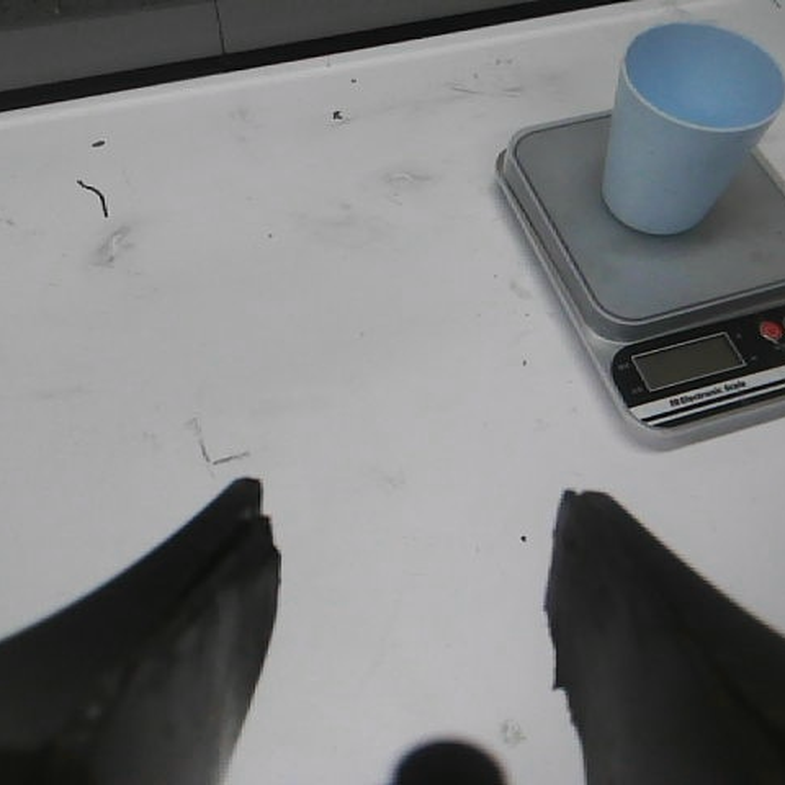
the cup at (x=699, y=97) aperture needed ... 0.07 meters
